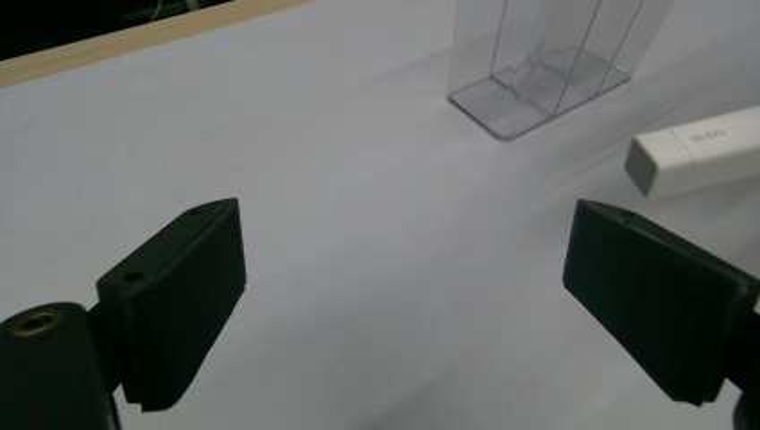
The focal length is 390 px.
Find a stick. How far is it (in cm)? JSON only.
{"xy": [699, 149], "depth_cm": 13.9}
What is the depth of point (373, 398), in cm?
15.3
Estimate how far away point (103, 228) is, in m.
0.21
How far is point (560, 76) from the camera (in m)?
0.22
